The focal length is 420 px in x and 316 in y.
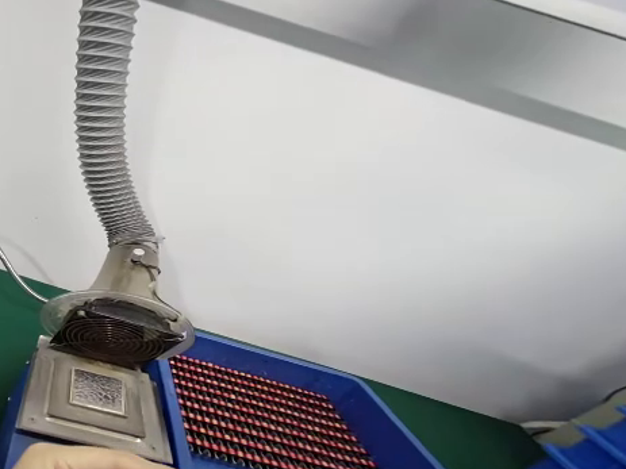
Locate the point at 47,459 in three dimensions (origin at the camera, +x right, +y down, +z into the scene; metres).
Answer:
(-0.103, 0.135, 0.158)

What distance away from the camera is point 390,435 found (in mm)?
746

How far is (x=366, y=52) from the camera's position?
0.731 m

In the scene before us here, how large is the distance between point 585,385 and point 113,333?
3.442ft

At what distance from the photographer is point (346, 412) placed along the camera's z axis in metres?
0.801

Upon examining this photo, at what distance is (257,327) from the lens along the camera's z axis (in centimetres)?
94.6

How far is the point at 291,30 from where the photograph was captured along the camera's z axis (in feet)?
2.226

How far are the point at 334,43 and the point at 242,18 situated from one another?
13.3 cm

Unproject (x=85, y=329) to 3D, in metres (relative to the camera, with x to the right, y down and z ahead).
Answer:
(-0.217, 0.138, 0.412)

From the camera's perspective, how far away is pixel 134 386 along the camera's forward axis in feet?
1.395

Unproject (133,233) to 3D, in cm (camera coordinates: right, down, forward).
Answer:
(-21.9, -0.5, 56.4)

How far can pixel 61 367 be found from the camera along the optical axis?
0.377 meters

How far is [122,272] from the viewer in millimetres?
513

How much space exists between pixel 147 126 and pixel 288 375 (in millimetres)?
605

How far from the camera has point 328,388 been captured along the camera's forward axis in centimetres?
83.1

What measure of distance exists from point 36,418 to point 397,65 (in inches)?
29.53
